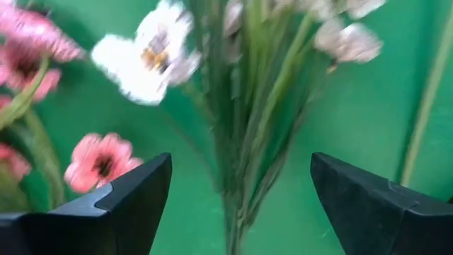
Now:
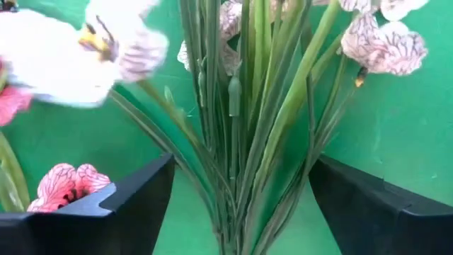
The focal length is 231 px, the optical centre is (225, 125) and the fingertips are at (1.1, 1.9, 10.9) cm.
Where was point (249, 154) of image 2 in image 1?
[247, 127]
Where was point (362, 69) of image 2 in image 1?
[333, 59]
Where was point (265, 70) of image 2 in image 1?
[259, 60]
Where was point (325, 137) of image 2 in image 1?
[307, 109]
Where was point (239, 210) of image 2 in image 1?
[240, 170]
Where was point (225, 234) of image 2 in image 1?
[228, 190]
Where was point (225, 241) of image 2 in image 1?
[228, 195]
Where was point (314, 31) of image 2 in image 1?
[295, 35]
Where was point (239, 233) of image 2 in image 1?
[240, 189]
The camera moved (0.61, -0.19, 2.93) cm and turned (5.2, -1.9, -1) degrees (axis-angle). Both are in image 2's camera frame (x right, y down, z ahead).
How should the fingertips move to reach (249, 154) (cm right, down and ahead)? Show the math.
In image 1: (247, 127)
Lens distortion: small, but the parallax is too slight for a reliable depth
Depth ~ 10.1 cm
Right of the camera = (x - centre x) * depth / focal length = (249 - 225) * 10.1 / 231 = 1.0 cm
Down from the camera = (y - centre y) * depth / focal length = (154 - 125) * 10.1 / 231 = 1.3 cm
From the fingertips = (right, down, depth) - fingertips = (1.0, 1.3, 10.1) - (1.1, 1.9, 10.9) = (-0.1, -0.6, -0.8) cm
Between the fingers? yes
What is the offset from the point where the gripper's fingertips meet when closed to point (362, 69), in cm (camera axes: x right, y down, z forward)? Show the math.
In image 1: (333, 59)
Lens distortion: small
Corrected for the turn = (333, 59) rotated by (-5.2, 1.9, 1) degrees = (341, 82)
Parallax in x = 341 - 362 = -21 px
Pixels from centre = 341 - 225 = 116 px
Depth = (focal length * move right - pixels from centre * move ahead) / parallax = (231 * 0.61 - 116 * 2.93) / (-21) = (140.91 - 339.88) / (-21) = -198.97 / (-21) = 9.5 cm
Right of the camera = (x - centre x) * depth / focal length = (362 - 225) * 9.5 / 231 = 5.6 cm
Down from the camera = (y - centre y) * depth / focal length = (69 - 125) * 9.5 / 231 = -2.3 cm
From the fingertips = (right, down, depth) - fingertips = (5.6, -2.3, 9.5) - (1.1, 1.9, 10.9) = (4.5, -4.2, -1.4) cm
Between the fingers? no
